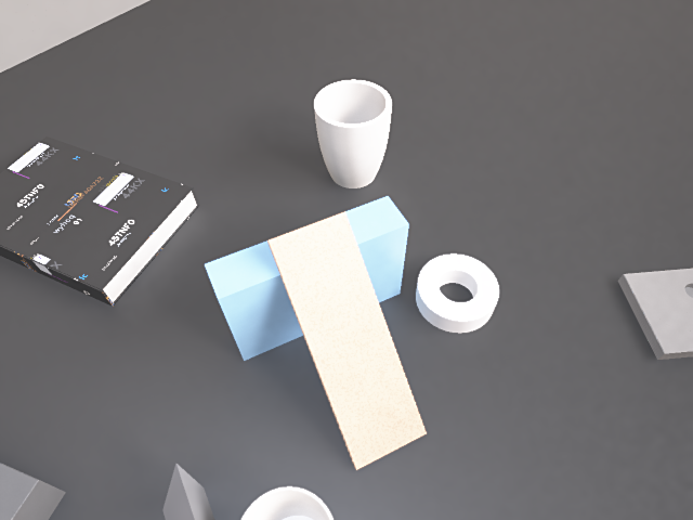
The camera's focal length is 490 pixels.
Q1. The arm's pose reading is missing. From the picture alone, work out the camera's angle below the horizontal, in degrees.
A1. 53 deg

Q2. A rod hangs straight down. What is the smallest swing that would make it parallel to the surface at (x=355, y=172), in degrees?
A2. 11 deg

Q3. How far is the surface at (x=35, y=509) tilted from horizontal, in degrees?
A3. 90 deg

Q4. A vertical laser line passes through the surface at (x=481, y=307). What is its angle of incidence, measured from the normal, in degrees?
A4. 0 deg

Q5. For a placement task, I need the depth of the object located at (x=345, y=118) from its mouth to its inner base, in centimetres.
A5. 8.2 centimetres

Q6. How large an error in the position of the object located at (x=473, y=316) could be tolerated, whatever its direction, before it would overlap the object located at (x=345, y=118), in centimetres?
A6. 11.2 centimetres

